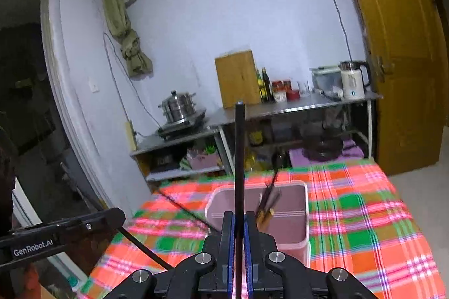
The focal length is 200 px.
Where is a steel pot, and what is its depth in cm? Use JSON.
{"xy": [178, 107], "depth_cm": 135.4}
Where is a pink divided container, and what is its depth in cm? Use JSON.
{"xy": [288, 227], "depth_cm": 27.2}
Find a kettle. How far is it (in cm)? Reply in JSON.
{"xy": [354, 86], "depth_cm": 100.4}
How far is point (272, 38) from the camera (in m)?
1.318
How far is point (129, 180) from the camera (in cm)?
137.5
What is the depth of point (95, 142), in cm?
109.3
